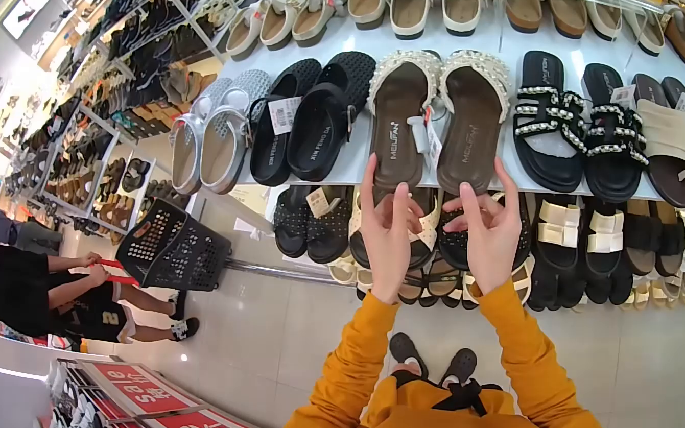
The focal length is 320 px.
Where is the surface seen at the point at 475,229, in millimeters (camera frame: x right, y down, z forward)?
(146, 17, 323)

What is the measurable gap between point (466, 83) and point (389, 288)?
297 mm

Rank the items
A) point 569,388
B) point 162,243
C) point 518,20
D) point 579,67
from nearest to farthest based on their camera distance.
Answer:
point 569,388, point 579,67, point 518,20, point 162,243

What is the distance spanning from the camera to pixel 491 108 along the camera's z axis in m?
0.362

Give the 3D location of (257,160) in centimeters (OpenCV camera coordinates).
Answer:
(-12.3, -7.6, 43.7)

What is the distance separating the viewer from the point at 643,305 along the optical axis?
92.8cm

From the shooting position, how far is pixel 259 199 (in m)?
1.026

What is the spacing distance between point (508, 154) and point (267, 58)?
49.1cm

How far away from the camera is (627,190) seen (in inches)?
10.41

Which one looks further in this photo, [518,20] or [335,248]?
[335,248]

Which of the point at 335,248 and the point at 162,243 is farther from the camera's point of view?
the point at 162,243

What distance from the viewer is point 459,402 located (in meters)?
0.483

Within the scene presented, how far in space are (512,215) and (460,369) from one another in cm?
119.8

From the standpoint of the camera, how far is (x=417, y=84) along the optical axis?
0.410 metres

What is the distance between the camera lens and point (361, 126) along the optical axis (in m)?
0.425

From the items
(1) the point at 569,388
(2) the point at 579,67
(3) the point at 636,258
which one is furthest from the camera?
(3) the point at 636,258

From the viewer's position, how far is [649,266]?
1.418 feet

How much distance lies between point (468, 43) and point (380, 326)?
45.5cm

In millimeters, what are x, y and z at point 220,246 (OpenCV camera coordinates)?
(-719, 186, 1733)

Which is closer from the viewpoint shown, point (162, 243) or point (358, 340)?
point (358, 340)

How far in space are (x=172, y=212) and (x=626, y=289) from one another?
2.208 m

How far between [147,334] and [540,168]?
6.559ft

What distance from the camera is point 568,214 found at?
49.7 cm
